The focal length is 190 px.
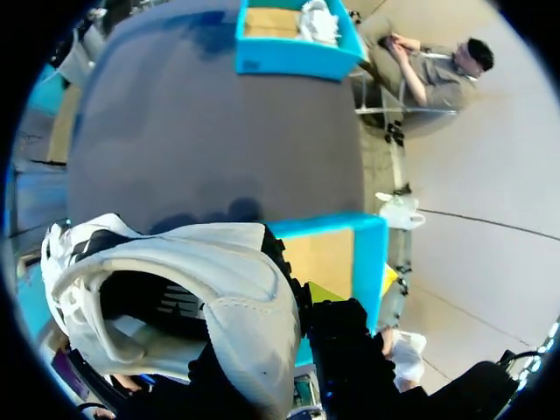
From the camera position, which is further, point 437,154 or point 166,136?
point 437,154

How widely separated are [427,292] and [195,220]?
1991 millimetres

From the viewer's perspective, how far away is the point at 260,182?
42.2 cm

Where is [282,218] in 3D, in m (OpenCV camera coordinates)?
(-0.025, 0.008, 0.447)

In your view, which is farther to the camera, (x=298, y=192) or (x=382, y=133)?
(x=382, y=133)

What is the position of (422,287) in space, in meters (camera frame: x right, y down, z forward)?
(1.318, 0.734, 1.428)

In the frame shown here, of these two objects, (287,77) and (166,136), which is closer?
(166,136)

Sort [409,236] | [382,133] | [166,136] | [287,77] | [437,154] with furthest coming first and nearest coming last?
1. [409,236]
2. [382,133]
3. [437,154]
4. [287,77]
5. [166,136]

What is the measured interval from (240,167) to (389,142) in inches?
59.91

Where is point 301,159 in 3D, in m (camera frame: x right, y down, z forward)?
(0.022, -0.137, 0.440)

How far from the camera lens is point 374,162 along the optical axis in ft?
4.618

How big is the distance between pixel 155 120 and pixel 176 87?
0.105 meters

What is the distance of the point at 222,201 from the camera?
1.326ft

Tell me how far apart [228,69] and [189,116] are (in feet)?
0.551

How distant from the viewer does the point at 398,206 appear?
1.360 m

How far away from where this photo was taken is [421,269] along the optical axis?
4.699 feet

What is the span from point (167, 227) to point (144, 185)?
125 millimetres

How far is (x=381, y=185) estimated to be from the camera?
1.452 metres

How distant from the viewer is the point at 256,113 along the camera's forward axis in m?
0.395

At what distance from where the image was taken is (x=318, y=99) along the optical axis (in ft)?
1.410

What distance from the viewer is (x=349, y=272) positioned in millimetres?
520

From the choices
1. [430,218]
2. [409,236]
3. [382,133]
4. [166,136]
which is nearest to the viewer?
[166,136]
